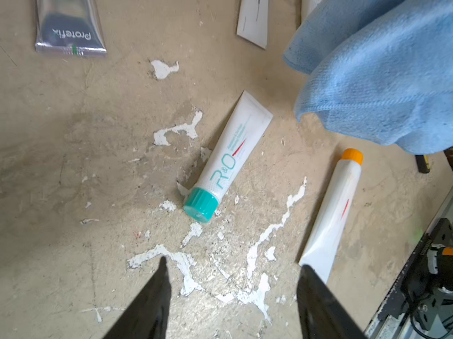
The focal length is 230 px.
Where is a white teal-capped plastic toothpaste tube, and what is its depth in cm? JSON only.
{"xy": [250, 118], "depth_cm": 28.2}
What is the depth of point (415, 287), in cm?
35.7
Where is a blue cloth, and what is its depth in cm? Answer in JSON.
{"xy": [398, 51], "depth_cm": 15.8}
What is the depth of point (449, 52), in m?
0.15
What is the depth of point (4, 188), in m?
0.17
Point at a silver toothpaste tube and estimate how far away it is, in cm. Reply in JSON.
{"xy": [67, 18], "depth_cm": 21.1}
